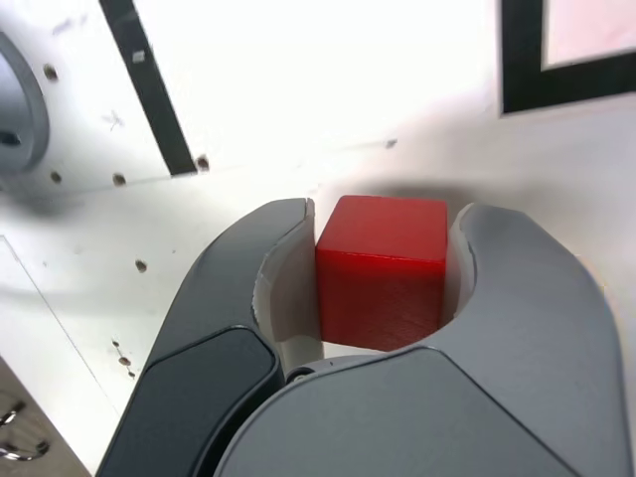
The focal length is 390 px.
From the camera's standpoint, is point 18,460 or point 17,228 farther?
point 18,460

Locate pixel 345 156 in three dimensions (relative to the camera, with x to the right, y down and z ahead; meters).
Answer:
(0.016, -0.045, 0.210)

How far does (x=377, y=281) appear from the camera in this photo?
0.116m

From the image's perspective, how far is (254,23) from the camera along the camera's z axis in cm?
18.9

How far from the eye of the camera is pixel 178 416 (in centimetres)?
6.1

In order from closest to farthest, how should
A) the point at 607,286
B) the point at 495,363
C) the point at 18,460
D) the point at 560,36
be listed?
the point at 495,363 < the point at 560,36 < the point at 607,286 < the point at 18,460

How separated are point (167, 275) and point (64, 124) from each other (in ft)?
0.389

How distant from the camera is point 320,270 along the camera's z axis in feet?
0.394

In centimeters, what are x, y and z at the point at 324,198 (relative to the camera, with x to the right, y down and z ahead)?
(0.5, -2.4, 22.5)

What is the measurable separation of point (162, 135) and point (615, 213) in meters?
0.248

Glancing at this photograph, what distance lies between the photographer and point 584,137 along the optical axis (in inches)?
7.04

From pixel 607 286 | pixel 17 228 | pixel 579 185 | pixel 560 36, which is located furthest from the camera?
pixel 17 228

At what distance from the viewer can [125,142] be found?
23.8 centimetres

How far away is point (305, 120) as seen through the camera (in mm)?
206

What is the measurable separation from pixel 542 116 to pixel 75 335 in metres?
0.391

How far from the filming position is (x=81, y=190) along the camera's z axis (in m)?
0.264

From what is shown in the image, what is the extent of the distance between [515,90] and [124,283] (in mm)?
287

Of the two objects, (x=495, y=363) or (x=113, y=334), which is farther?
(x=113, y=334)

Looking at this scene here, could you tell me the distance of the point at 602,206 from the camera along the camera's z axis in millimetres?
191

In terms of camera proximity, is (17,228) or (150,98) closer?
(150,98)

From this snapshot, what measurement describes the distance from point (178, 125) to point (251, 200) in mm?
60

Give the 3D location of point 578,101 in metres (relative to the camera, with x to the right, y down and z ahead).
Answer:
(0.119, -0.062, 0.173)

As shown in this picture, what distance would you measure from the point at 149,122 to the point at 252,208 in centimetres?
7.8
